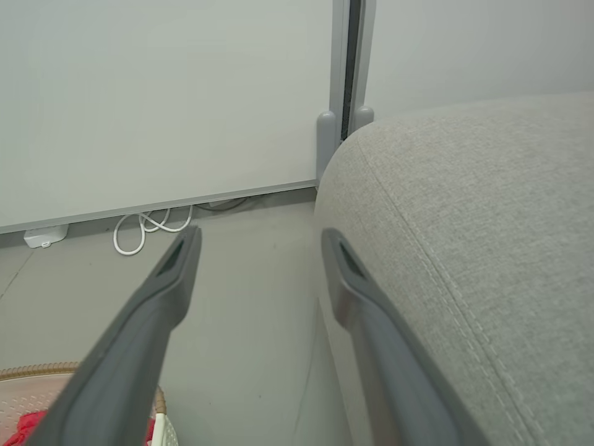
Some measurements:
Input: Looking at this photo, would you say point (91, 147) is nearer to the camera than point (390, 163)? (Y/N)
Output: N
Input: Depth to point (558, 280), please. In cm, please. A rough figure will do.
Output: 16
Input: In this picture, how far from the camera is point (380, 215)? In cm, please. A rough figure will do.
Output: 25
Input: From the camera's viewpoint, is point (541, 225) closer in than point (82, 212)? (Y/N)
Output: Y
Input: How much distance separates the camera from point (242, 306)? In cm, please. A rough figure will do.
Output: 57
